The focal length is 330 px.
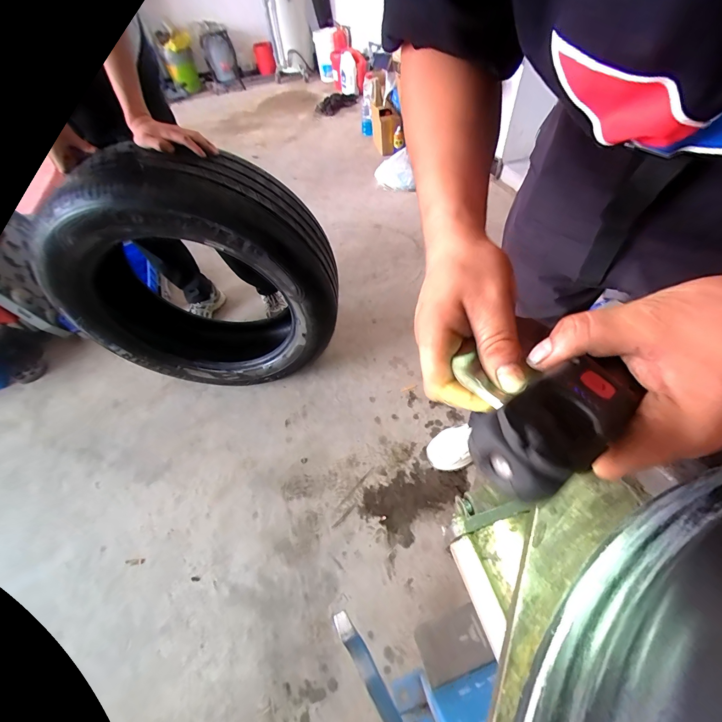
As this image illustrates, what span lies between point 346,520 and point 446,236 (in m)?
0.83

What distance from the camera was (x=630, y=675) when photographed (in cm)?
12.5

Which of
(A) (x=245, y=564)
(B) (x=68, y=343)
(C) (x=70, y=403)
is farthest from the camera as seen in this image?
(B) (x=68, y=343)

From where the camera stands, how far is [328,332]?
3.100ft

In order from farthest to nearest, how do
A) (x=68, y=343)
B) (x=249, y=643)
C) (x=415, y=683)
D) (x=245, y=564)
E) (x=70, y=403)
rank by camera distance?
(x=68, y=343) → (x=70, y=403) → (x=245, y=564) → (x=249, y=643) → (x=415, y=683)

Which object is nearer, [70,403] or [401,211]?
[70,403]

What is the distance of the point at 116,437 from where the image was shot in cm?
110.5

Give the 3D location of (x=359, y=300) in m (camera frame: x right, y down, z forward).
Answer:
(-0.007, -0.262, 1.420)

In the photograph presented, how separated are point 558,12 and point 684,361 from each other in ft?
0.67

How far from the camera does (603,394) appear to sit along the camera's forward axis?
0.534 ft

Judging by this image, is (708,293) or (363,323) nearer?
(708,293)

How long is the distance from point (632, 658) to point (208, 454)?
1.09m

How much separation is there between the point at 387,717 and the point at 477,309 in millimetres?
603

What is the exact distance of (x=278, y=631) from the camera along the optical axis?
77.2 centimetres

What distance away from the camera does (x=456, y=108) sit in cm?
28.1

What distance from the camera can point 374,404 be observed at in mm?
1077

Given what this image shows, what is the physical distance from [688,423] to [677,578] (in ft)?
0.22

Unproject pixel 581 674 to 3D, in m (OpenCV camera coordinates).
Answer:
(0.095, 0.135, 0.142)

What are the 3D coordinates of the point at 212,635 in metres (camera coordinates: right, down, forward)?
(-0.340, 0.627, 0.752)

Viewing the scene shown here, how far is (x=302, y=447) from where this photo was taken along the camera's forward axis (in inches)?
39.44

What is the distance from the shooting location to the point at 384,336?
1.27 metres

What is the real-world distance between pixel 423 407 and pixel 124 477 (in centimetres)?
94.1

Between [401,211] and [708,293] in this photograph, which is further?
[401,211]
